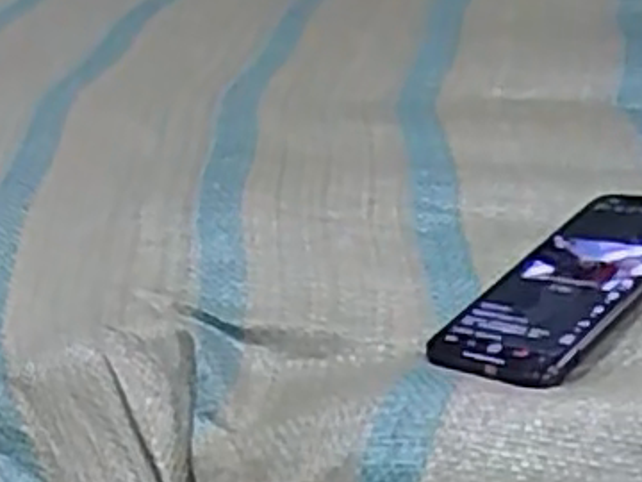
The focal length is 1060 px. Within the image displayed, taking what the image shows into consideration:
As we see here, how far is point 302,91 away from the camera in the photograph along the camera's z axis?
30.16 inches

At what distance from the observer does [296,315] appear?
1.814 feet

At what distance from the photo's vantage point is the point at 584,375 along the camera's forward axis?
0.47 meters

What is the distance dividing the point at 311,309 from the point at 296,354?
28 mm

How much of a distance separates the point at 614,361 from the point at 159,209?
290 mm

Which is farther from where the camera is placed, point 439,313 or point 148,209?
point 148,209

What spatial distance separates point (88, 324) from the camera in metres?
0.55

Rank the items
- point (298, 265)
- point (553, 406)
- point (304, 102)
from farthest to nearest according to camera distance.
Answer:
1. point (304, 102)
2. point (298, 265)
3. point (553, 406)

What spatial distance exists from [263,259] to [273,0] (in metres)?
0.50

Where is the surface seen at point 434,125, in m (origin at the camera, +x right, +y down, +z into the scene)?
(0.074, -0.075, 0.697)

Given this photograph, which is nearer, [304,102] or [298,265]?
[298,265]

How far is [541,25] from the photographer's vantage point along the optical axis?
2.901 ft

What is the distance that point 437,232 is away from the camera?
601 mm

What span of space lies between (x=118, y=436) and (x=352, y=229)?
17.9cm

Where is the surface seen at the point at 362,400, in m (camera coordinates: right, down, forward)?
(0.018, 0.070, 0.468)

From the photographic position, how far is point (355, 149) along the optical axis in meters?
0.69

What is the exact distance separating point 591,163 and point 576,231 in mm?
94

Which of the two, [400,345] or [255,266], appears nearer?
[400,345]

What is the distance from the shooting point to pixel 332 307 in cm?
55.6

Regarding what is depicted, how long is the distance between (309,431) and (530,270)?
14.8 cm

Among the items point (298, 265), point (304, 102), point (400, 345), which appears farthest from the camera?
point (304, 102)

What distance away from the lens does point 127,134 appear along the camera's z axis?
0.73 m

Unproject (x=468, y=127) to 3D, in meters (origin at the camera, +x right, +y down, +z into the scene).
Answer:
(0.097, -0.075, 0.709)
